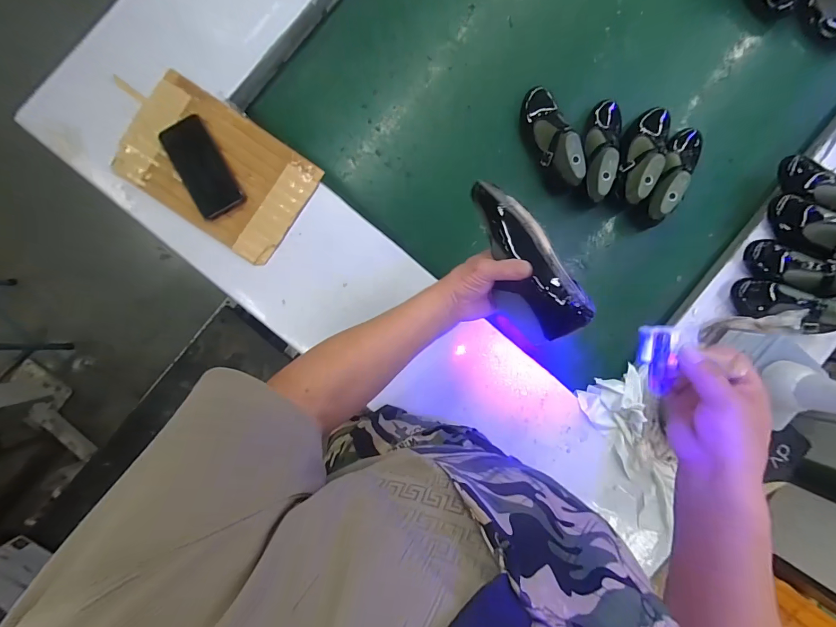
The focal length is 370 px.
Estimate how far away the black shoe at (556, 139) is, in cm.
66.5
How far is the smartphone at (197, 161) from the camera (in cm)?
62.0
